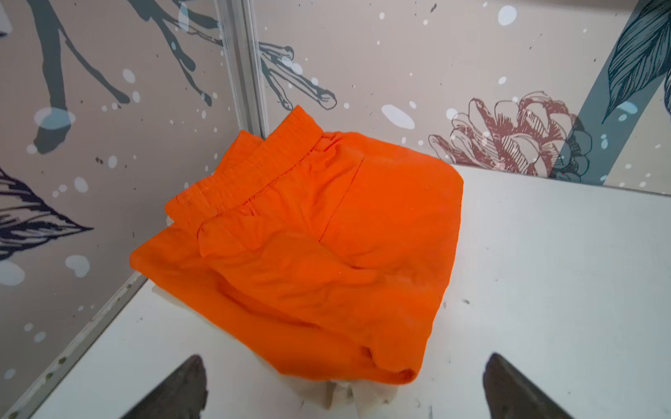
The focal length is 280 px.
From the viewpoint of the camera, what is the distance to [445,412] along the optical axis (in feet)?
0.70

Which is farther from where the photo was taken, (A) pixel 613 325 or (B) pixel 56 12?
(A) pixel 613 325

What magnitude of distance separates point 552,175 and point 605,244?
181mm

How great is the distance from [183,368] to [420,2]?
481 millimetres

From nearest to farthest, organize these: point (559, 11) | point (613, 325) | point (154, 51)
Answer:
point (613, 325)
point (154, 51)
point (559, 11)

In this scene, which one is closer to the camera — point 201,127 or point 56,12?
point 56,12

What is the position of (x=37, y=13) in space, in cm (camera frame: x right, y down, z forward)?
(-23.8, -14.6, 22.9)

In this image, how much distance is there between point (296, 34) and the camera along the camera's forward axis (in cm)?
45.7

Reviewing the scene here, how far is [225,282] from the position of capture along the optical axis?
0.800ft

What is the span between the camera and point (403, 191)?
0.34 meters

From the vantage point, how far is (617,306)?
0.28m

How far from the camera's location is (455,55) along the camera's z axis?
0.43 meters

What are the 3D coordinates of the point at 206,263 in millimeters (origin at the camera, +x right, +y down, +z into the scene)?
(-119, 47, 263)

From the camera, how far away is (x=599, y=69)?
0.40m

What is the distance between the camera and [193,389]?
0.09m

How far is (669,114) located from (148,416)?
66.8 centimetres

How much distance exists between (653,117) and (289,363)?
0.61 meters

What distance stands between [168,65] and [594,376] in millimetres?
541

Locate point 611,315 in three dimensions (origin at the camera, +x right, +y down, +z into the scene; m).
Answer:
(0.277, 0.100, 0.275)

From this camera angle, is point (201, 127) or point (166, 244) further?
point (201, 127)

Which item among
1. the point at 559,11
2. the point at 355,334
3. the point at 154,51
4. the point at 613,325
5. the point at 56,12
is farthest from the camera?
the point at 559,11

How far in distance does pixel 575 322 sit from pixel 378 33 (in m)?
0.43

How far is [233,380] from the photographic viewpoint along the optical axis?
0.23m
